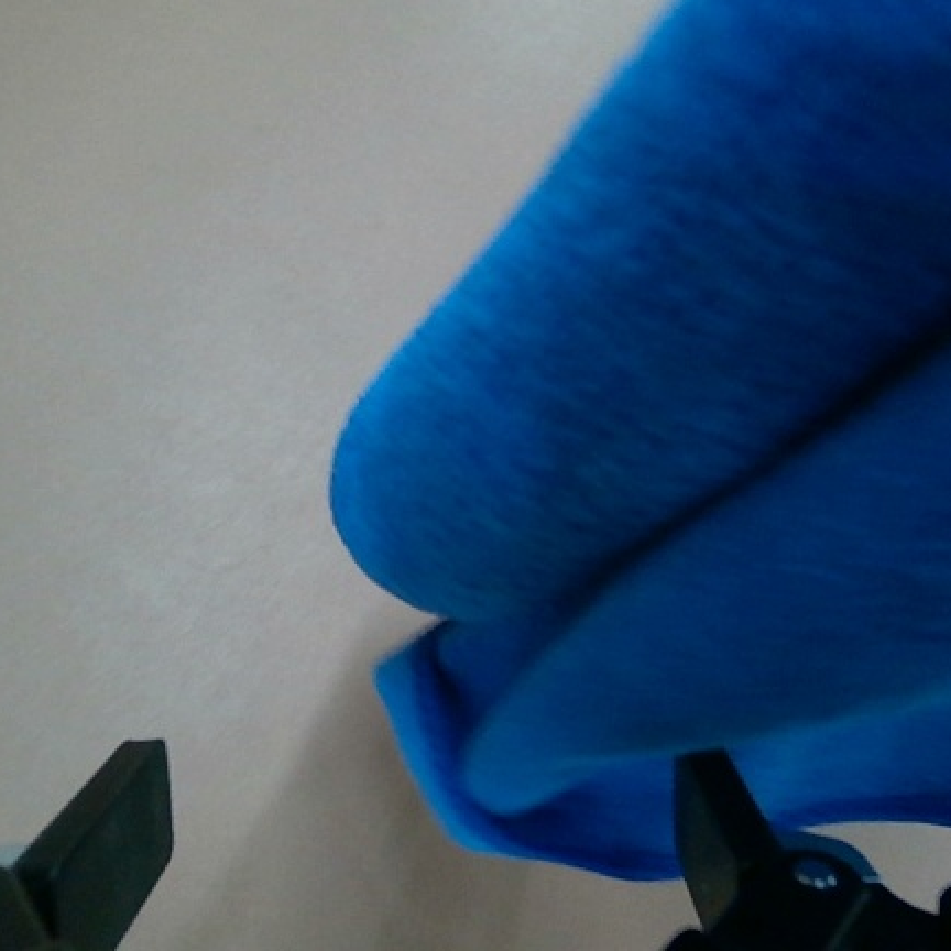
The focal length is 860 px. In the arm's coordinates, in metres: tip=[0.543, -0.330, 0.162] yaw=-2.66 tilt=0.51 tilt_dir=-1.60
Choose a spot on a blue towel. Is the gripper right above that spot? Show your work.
Blue towel: pixel (826, 467)
Spot straight below the gripper: (392, 753)
Gap right in the picture ≈ 0.032 m
Gap up in the picture ≈ 0.033 m
Picture right, in the arm's axes = (cos(yaw), sin(yaw)) = (cos(-2.66), sin(-2.66)) = (-0.886, -0.463)
Picture up, in the arm's axes = (-sin(yaw), cos(yaw)) = (0.463, -0.886)
Move = gap right * picture right + gap up * picture up = 0.032 * (-0.886, -0.463) + 0.033 * (0.463, -0.886) = (-0.013, -0.044) m
Target = tip + move = (0.543, -0.330) + (-0.013, -0.044) = (0.530, -0.374) m
Distance to move = sqrt((-0.013)^2 + (-0.044)^2) = 0.046 m
Lined up (within 0.02 m)? 0.046 >= 0.02, so no
